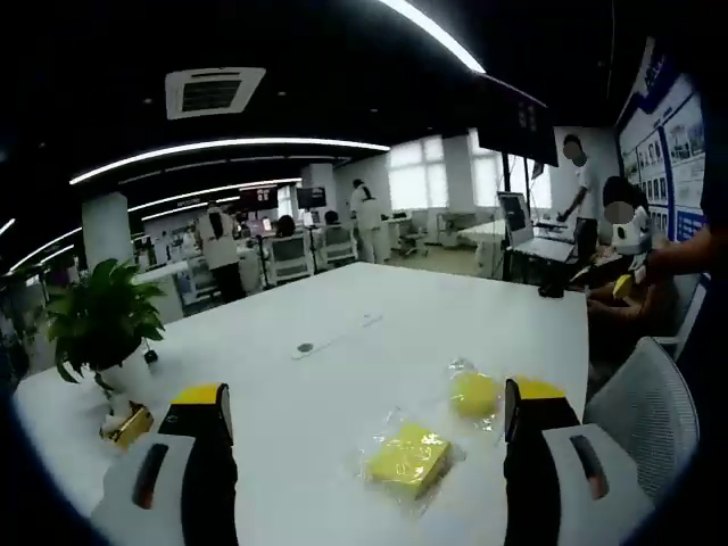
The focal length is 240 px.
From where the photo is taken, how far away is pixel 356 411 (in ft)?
1.149

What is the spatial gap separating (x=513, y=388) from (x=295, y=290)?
1004 mm

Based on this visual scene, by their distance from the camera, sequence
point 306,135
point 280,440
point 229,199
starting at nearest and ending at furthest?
point 280,440 → point 306,135 → point 229,199

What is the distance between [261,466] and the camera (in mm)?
234

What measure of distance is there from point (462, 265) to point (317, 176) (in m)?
4.398

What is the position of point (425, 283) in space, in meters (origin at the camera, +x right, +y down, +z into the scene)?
(0.225, 0.041, 0.916)

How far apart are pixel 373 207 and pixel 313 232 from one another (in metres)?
1.050

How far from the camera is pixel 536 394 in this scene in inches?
2.68

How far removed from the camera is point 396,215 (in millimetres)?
5141

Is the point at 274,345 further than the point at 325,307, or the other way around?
the point at 325,307

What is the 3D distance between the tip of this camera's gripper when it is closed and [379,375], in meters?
0.348

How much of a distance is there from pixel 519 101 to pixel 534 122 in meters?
0.121

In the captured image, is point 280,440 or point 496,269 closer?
point 280,440

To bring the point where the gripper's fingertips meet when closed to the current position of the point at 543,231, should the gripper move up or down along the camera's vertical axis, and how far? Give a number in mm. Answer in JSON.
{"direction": "up", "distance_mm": 362}

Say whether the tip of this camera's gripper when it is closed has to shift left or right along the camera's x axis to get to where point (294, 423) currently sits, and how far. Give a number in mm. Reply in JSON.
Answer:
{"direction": "left", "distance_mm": 118}

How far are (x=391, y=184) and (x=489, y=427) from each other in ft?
19.562

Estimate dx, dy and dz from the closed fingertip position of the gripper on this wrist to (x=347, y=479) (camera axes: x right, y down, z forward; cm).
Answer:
(-2.4, 21.3, 9.9)

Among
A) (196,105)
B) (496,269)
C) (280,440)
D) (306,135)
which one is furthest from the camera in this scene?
(306,135)

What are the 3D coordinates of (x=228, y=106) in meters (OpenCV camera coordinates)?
(-1.508, -1.798, 1.802)

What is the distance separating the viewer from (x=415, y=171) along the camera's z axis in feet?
17.113

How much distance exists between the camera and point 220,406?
0.067m

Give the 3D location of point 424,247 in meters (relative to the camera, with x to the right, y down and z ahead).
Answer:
(1.195, -0.543, 4.961)

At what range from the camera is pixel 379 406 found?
1.172ft

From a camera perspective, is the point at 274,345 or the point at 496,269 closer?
the point at 274,345

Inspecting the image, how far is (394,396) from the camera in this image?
37.7 centimetres

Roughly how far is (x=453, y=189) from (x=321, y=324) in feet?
16.151

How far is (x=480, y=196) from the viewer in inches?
172.60
